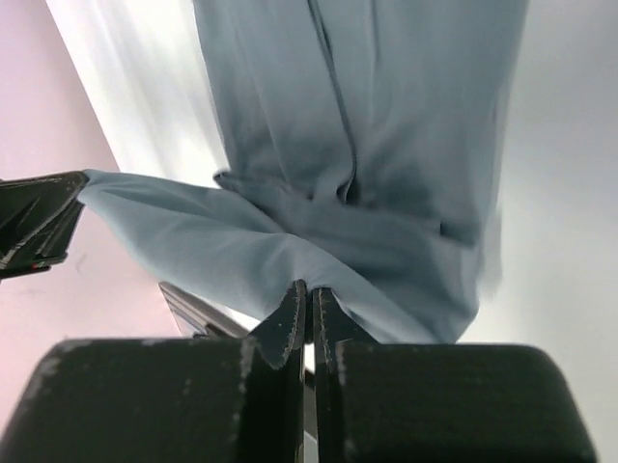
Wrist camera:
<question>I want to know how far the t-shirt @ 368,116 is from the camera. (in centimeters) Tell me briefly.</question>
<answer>About 22.0 centimeters.</answer>
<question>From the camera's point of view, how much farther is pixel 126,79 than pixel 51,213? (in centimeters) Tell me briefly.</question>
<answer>Close to 18.6 centimeters.</answer>
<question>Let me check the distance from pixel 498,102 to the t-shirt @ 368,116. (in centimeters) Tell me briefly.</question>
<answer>Roughly 7.3 centimeters in a straight line.</answer>
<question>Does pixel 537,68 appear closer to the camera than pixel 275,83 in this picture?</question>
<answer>Yes.</answer>
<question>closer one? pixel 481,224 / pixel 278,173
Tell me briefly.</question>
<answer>Pixel 481,224.</answer>
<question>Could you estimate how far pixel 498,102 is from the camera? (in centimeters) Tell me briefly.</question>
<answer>Somewhere near 17.4 centimeters.</answer>
